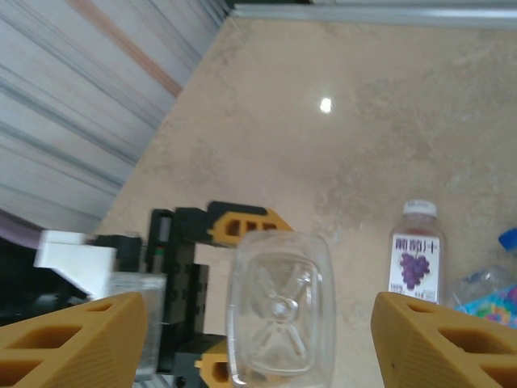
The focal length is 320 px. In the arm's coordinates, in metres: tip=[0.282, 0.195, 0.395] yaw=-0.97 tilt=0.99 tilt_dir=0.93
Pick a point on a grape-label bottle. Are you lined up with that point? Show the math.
Grape-label bottle: pixel (417, 240)
Going straight down, the gripper lands at: (297, 315)
Gap right in the image ≈ 0.049 m
Gap up in the image ≈ 0.106 m
Image right, in the arm's axes = (cos(yaw), sin(yaw)) = (cos(-0.97), sin(-0.97)) = (0.565, -0.825)
Image up, in the arm's axes = (-sin(yaw), cos(yaw)) = (0.825, 0.565)
Move = gap right × image right + gap up × image up = 0.049 × (0.565, -0.825) + 0.106 × (0.825, 0.565) = (0.115, 0.019) m
Goal = tip + move = (0.282, 0.195) + (0.115, 0.019) = (0.397, 0.214) m
Length of the move = √(0.115² + 0.019²) = 0.117 m
Lined up (within 0.02 m)? 0.117 ≥ 0.02, so no
